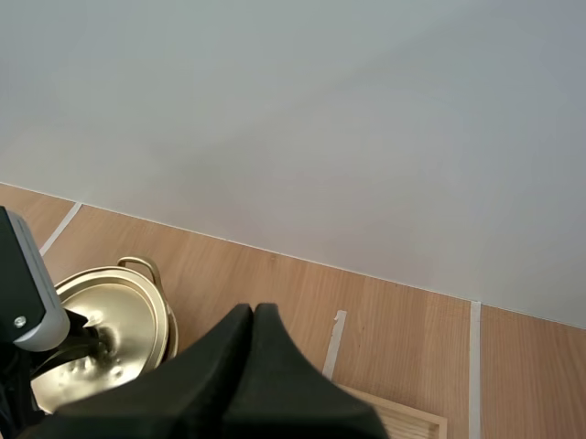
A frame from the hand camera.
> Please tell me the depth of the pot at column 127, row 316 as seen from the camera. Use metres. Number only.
0.388
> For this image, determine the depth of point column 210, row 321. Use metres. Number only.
0.458
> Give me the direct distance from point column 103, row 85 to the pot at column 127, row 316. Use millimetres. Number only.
241
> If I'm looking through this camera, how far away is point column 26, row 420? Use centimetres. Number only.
24.7
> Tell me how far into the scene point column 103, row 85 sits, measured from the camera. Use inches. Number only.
13.3
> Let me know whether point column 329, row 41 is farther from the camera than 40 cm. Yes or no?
No
